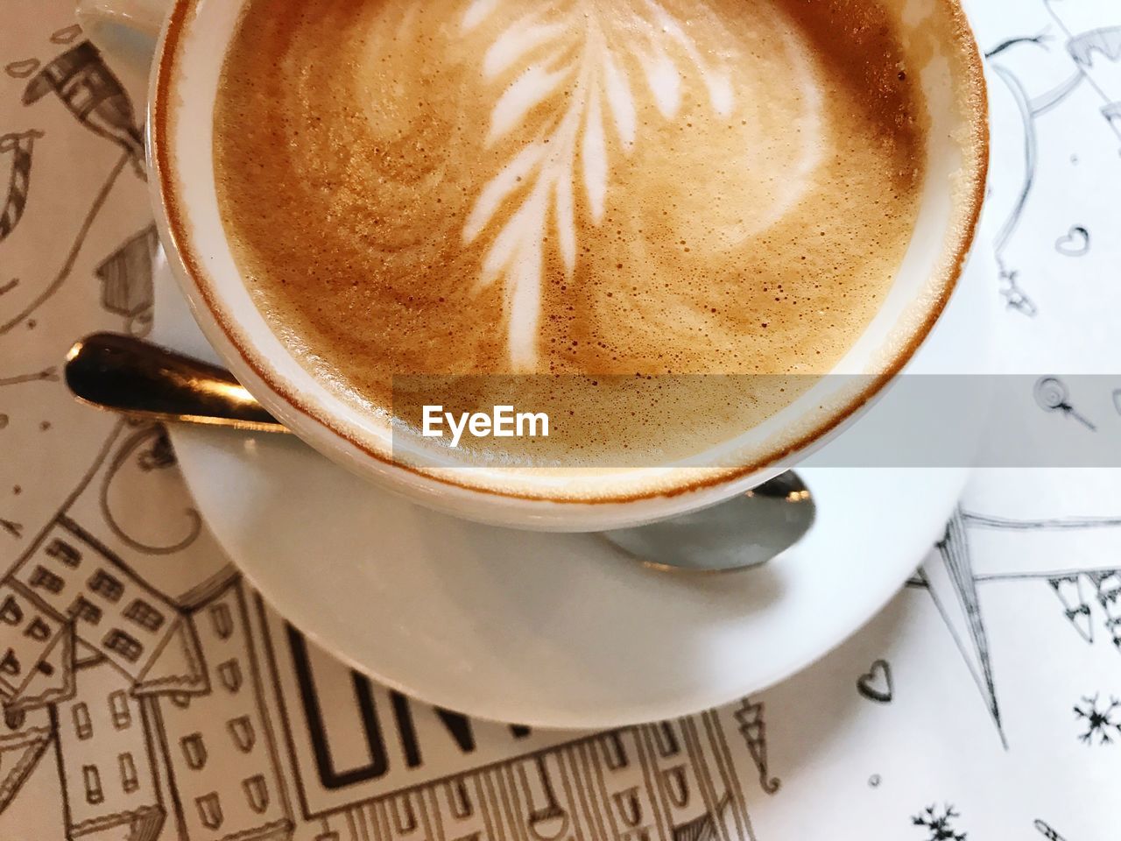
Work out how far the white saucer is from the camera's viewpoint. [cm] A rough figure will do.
Roughly 20 cm.
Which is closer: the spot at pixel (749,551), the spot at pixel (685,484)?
The spot at pixel (685,484).
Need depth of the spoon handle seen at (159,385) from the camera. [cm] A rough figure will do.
Roughly 20 cm.
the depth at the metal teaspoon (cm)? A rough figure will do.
Roughly 20 cm.
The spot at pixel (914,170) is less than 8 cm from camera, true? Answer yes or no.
No.
